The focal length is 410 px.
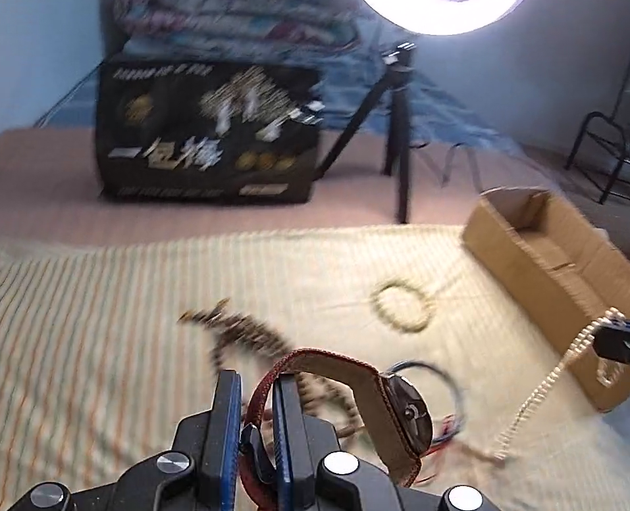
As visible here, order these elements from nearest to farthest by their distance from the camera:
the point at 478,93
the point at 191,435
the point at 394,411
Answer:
the point at 191,435 < the point at 394,411 < the point at 478,93

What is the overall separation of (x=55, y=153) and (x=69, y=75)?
450 mm

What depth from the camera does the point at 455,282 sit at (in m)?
0.391

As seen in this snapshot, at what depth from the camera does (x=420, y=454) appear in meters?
0.112

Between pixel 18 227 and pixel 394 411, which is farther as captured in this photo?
pixel 18 227

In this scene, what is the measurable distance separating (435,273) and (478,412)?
0.503 feet

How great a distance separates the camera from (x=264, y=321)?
0.311 meters

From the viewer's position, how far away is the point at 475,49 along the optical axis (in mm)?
1630

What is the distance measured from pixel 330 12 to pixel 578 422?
3.692 feet

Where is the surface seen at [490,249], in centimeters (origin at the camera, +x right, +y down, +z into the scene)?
(18.3, -0.8, 39.5)

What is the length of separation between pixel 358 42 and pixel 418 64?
676mm

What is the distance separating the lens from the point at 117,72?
0.344m

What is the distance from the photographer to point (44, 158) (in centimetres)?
43.6

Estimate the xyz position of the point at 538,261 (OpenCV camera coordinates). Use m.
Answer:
(0.208, 0.002, 0.336)

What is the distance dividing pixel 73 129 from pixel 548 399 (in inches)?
26.51

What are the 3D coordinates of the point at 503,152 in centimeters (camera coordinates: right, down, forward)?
(40.8, -22.1, 78.4)

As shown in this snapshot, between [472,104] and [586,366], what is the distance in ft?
5.969

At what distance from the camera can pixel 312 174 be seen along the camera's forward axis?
1.437 feet

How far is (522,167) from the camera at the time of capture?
27.97 inches

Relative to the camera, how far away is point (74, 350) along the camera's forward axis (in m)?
0.249

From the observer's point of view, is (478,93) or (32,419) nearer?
(32,419)

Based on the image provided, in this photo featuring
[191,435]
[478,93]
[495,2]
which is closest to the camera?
[191,435]
